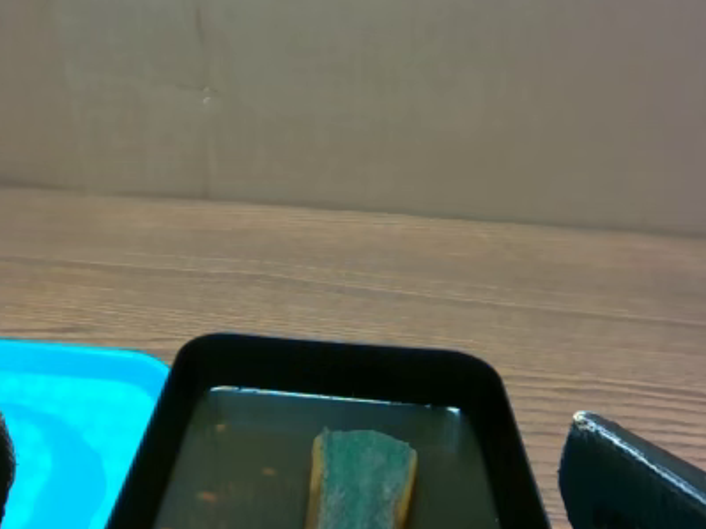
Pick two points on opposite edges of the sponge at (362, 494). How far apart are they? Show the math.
Real size ≈ 4.4 cm
Opposite edges: (312, 487), (408, 501)
Size in pixels = √((408 − 312)² + (501 − 487)²) = 97 px
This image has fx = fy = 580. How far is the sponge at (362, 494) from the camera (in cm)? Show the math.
Distance from the camera = focal length × real size ÷ size in pixels = 580 × 4.4 ÷ 97 = 26.3 cm
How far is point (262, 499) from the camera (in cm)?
29.3
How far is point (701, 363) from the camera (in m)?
0.401
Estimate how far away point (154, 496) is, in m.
0.282
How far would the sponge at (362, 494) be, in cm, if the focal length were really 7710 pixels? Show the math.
Distance from the camera = focal length × real size ÷ size in pixels = 7710 × 4.4 ÷ 97 = 349.7 cm
